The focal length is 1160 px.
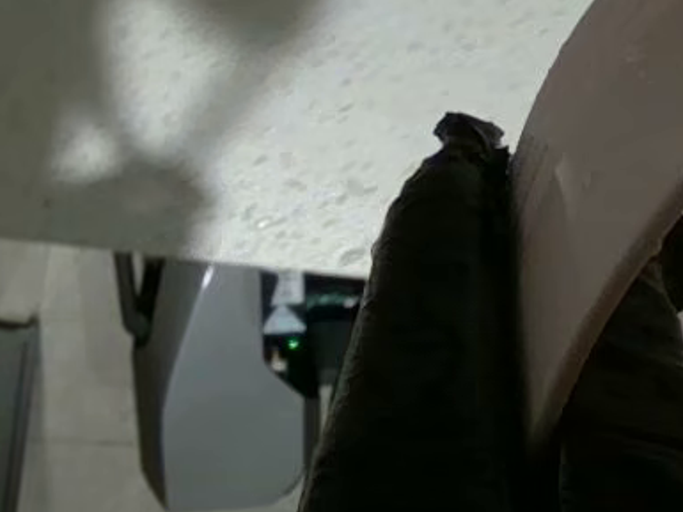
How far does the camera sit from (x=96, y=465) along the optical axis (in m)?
1.385

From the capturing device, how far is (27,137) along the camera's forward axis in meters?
0.318

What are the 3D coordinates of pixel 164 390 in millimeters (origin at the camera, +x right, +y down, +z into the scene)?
(-168, 131, 1135)

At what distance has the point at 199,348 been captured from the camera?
1113mm

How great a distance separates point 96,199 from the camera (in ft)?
1.095

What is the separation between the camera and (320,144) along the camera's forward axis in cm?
33.6

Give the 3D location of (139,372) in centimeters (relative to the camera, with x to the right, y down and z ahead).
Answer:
(-19.6, 11.6, 115.9)

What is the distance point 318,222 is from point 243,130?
0.040m

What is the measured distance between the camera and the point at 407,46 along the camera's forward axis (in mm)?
322

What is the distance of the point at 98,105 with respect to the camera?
317 mm

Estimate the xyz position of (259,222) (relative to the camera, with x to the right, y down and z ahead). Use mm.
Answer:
(-23, -10, 349)

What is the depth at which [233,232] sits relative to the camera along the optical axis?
1.147 feet

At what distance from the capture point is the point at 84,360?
4.387 feet
